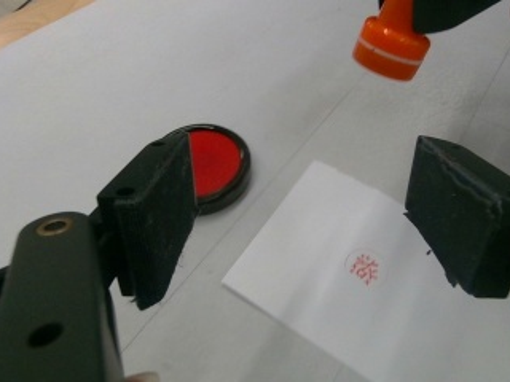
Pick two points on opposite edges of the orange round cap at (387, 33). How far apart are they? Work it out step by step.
Actual span ≈ 2.4 cm
Edge pixels: (365, 22), (424, 52)
Apparent span = sqrt((424 - 365)^2 + (52 - 22)^2) = 66 px
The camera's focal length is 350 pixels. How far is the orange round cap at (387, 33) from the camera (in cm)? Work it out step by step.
Distance from the camera = focal length * actual span / apparent span = 350 * 2.4 / 66 = 12.7 cm
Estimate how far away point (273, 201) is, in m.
0.221
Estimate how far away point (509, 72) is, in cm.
29.5
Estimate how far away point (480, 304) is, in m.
0.181
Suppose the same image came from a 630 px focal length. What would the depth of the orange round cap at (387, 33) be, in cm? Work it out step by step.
Distance from the camera = focal length * actual span / apparent span = 630 * 2.4 / 66 = 22.9 cm
